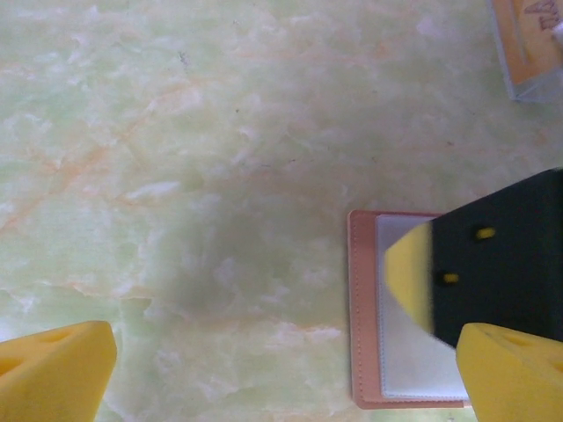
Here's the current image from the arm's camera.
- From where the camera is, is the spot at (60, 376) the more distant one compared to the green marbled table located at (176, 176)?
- No
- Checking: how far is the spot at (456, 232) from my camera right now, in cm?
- 10.4 centimeters
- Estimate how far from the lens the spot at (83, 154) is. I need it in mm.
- 199 millimeters
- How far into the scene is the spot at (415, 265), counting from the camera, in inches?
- 4.5 inches
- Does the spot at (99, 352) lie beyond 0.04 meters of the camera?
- Yes
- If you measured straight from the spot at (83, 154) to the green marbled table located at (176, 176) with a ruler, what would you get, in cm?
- 5.6 centimeters
